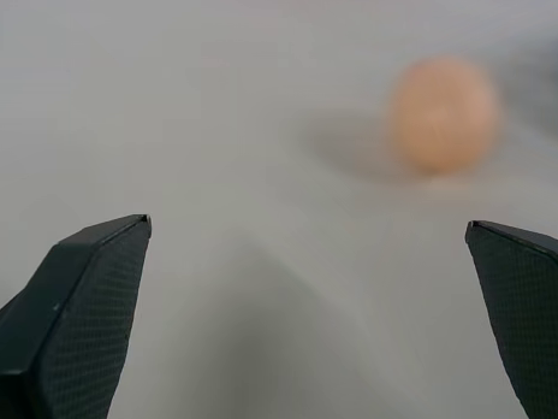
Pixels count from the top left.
The z-distance from the camera to point (244,320) is 124 mm.
From the viewpoint of this photo, point (72,342) is 64 mm away.
Behind point (116,300), at a greater camera distance, sits point (343,353), by 39 mm.
The camera is separated from point (389,181) by 179 mm.
